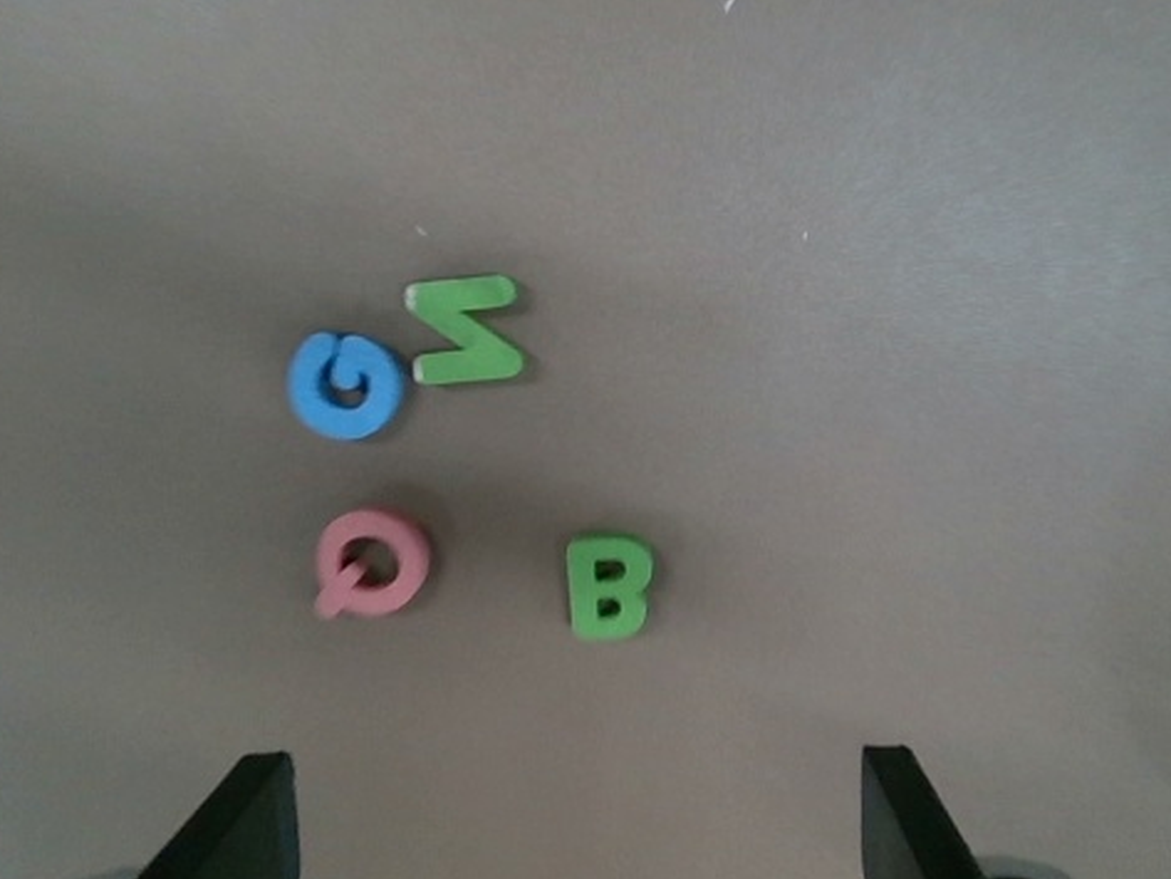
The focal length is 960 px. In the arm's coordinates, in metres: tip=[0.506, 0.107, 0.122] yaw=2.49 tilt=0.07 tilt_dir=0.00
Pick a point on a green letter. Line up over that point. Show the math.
Green letter: pixel (612, 563)
Where the gripper would land: (624, 553)
Offset right in the picture ≈ -0.005 m
Offset up in the picture ≈ -0.005 m
Picture right, in the arm's axes = (cos(yaw), sin(yaw)) = (cos(2.49), sin(2.49)) = (-0.795, 0.606)
Picture up, in the arm's axes = (-sin(yaw), cos(yaw)) = (-0.606, -0.795)
Move = offset right * picture right + offset up * picture up = -0.005 * (-0.795, 0.606) + (-0.005) * (-0.606, -0.795) = (0.007, 0.001) m
Goal = tip + move = (0.506, 0.107) + (0.007, 0.001) = (0.513, 0.108) m
Length of the move = sqrt(0.007^2 + 0.001^2) = 0.007 m
Lined up before moving (within 0.02 m)? 0.007 < 0.02, so yes
